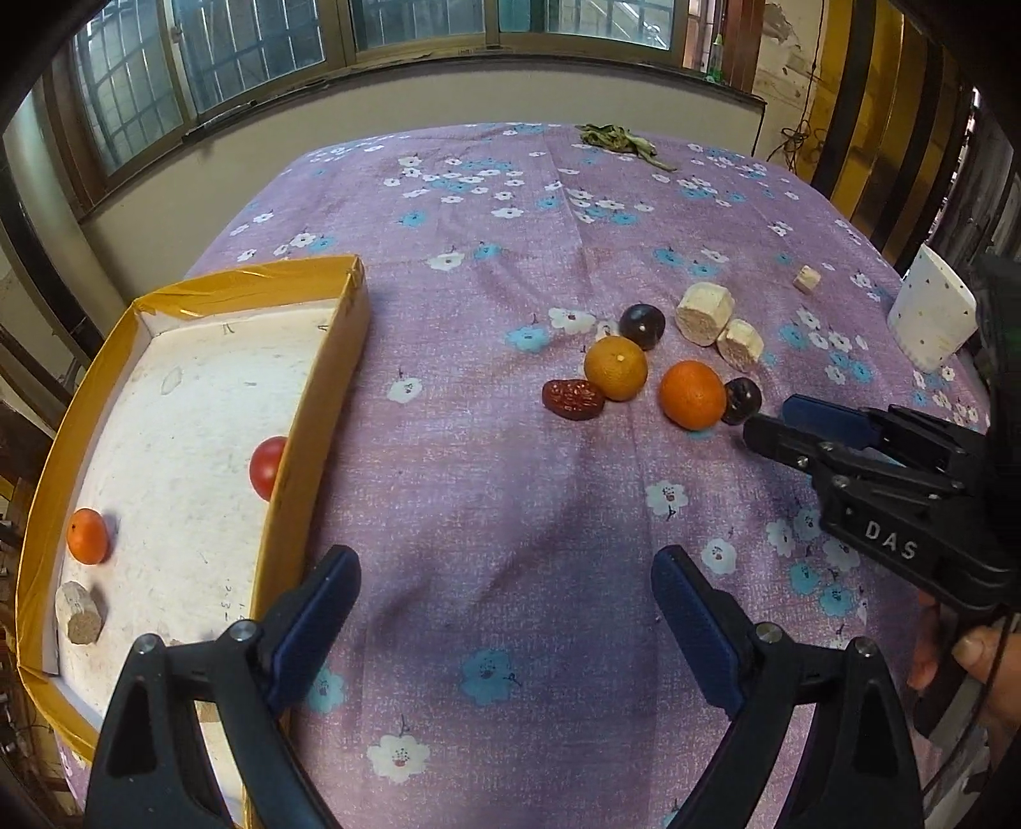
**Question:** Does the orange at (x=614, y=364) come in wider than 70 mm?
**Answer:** nope

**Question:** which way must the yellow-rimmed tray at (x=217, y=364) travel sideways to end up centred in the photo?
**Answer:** right

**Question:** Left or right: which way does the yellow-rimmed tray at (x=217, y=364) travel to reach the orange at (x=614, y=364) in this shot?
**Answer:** right

